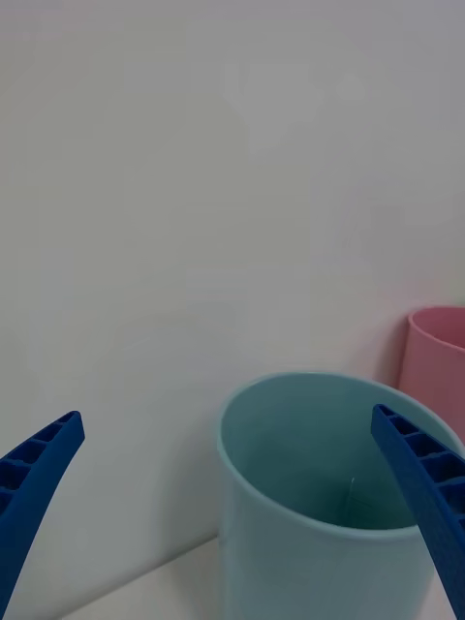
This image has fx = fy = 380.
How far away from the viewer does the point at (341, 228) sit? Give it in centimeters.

39.2cm

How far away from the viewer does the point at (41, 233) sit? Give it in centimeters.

25.4cm

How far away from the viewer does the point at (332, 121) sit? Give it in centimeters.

34.9cm

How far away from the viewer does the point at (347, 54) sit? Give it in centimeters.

33.6cm

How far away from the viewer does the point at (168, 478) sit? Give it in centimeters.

37.0cm

